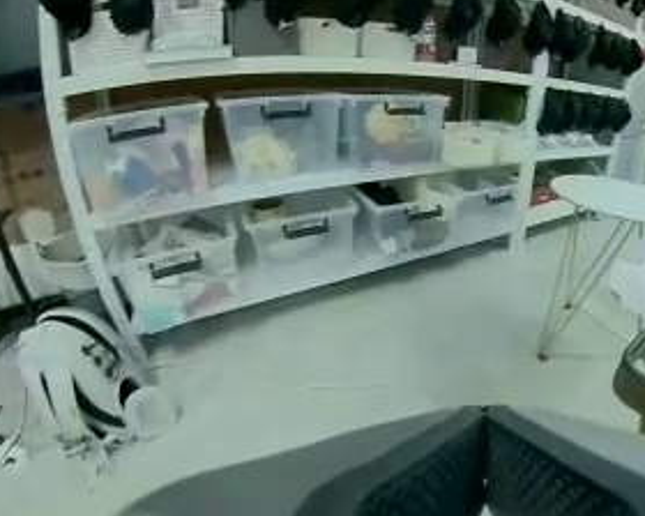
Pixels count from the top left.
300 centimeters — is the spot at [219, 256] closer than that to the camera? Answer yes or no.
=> yes
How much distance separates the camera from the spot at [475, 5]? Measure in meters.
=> 1.056 meters
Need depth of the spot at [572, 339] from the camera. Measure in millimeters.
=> 1143 millimeters
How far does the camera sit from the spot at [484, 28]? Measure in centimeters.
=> 120.4 centimeters
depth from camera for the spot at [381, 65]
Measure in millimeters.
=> 1185 millimeters
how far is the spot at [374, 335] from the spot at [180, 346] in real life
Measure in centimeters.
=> 78.0 centimeters
